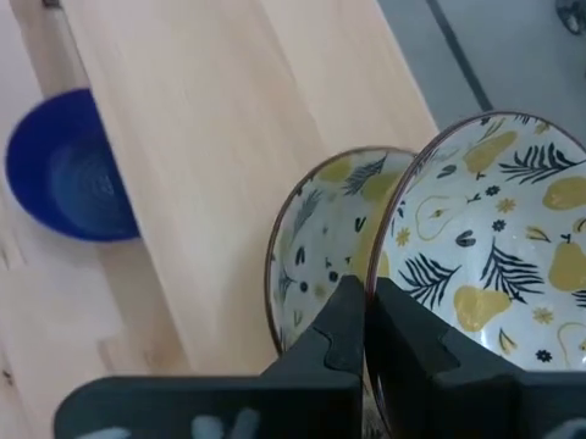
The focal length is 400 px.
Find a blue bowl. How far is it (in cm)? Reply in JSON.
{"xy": [62, 171], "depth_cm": 29.5}
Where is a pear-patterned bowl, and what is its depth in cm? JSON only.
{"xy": [499, 238], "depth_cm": 16.0}
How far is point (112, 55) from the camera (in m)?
0.190
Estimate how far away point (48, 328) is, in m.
0.270
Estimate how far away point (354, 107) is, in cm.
23.7
